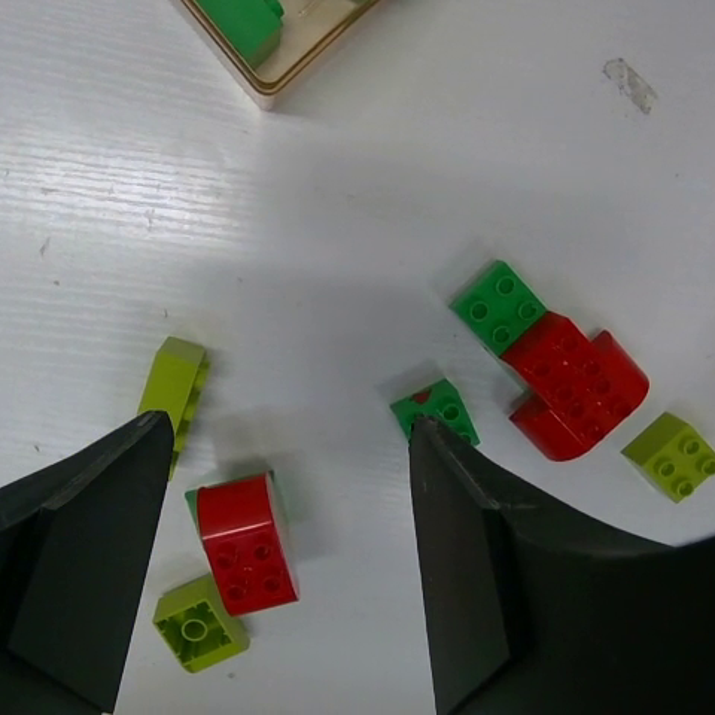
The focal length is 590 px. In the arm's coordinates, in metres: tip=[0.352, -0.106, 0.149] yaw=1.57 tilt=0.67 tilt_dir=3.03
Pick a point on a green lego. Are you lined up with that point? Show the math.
Green lego: at (242, 24)
Where the gripper would land if lowered vertically: (268, 336)
Gap right in the image ≈ -0.010 m
Gap up in the image ≈ 0.126 m
Image right, in the arm's axes = (cos(yaw), sin(yaw)) = (cos(1.57), sin(1.57)) = (0.001, 1.000)
Image up, in the arm's axes = (-sin(yaw), cos(yaw)) = (-1.000, 0.001)
Move = gap right · image right + gap up · image up = -0.010 · (0.001, 1.000) + 0.126 · (-1.000, 0.001) = (-0.126, -0.010) m
New position = tip + move = (0.352, -0.106) + (-0.126, -0.010) = (0.226, -0.116) m
Length of the move = √((-0.126)² + (-0.010)²) = 0.126 m
Lined up (within 0.02 m)? 0.126 ≥ 0.02, so no
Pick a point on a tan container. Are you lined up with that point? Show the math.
Tan container: at (274, 82)
Where the gripper would land if lowered vertically: (268, 336)
Gap right in the image ≈ 0.002 m
Gap up in the image ≈ 0.098 m
Image right, in the arm's axes = (cos(yaw), sin(yaw)) = (cos(1.57), sin(1.57)) = (0.001, 1.000)
Image up, in the arm's axes = (-sin(yaw), cos(yaw)) = (-1.000, 0.001)
Move = gap right · image right + gap up · image up = 0.002 · (0.001, 1.000) + 0.098 · (-1.000, 0.001) = (-0.098, 0.002) m
New position = tip + move = (0.352, -0.106) + (-0.098, 0.002) = (0.254, -0.104) m
Length of the move = √((-0.098)² + 0.002²) = 0.098 m
Lined up (within 0.02 m)? 0.098 ≥ 0.02, so no
